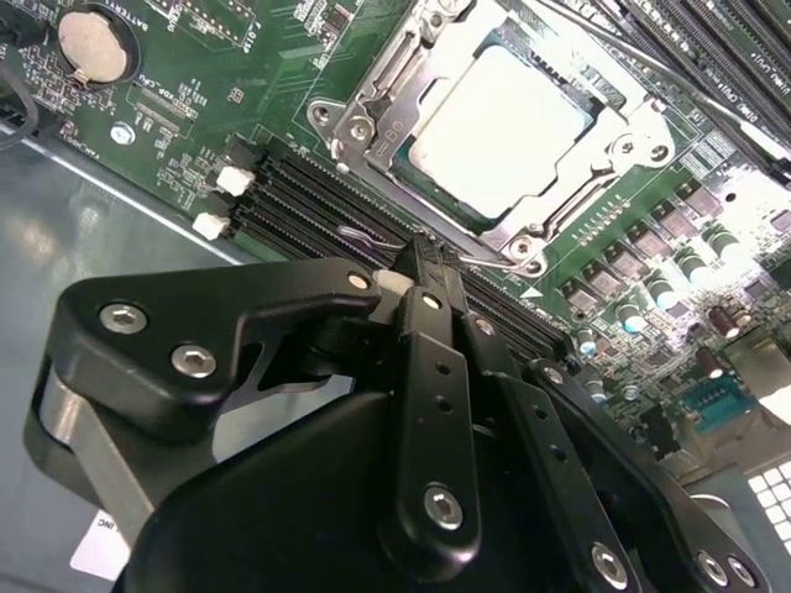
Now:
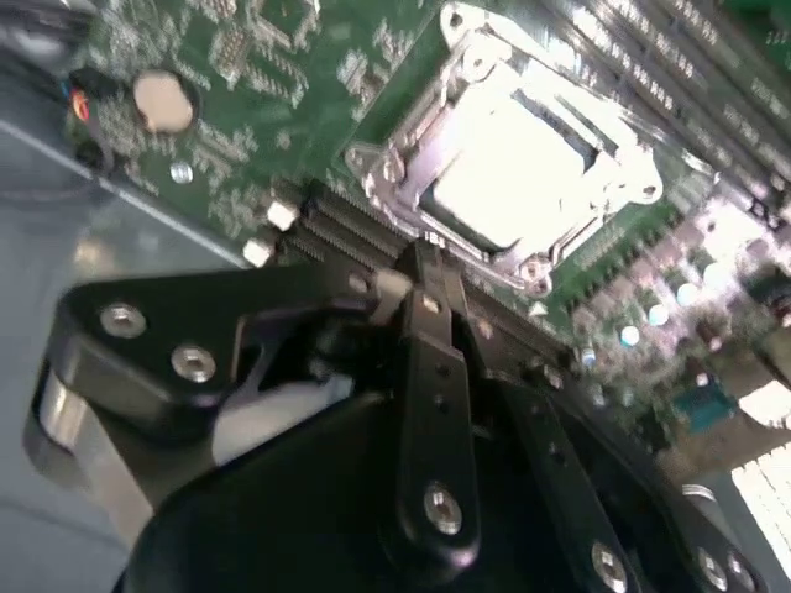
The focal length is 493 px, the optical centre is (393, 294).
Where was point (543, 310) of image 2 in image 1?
[536, 292]
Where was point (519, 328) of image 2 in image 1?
[512, 314]
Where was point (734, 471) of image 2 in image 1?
[751, 473]
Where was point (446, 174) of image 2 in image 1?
[424, 131]
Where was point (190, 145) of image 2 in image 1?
[130, 98]
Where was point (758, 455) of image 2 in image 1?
[778, 457]
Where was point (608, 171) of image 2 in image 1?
[612, 127]
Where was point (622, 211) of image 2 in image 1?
[627, 176]
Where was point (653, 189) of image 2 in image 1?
[663, 149]
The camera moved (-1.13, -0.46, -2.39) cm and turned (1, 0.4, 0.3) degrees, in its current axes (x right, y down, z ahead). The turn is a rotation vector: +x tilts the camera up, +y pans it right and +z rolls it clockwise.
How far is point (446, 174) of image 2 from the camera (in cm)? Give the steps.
Match in image 1: (424, 131)
Lens distortion: small
With the camera's turn undone = (424, 131) rotated by (-1, -0.4, -0.3) degrees = (420, 140)
Shift in y = 140 - 174 = -34 px
Pixels from centre = 140 - 294 = -154 px
Depth = (focal length × move down - pixels from centre × move ahead) / shift = (493 × (-0.46) - (-154) × (-2.39)) / (-34) = (-226.78 - 368.06) / (-34) = -594.84 / (-34) = 17.5 cm
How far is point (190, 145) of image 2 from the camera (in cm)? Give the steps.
Match in image 1: (130, 98)
Lens distortion: small
With the camera's turn undone = (130, 98) rotated by (-1, -0.4, -0.3) degrees = (126, 109)
Shift in x = 126 - 190 = -64 px
Pixels from centre = 126 - 393 = -267 px
Depth = (focal length × move right - pixels from centre × move ahead) / shift = (493 × (-1.13) - (-267) × (-2.39)) / (-64) = (-557.09 - 638.13) / (-64) = -1195.22 / (-64) = 18.7 cm
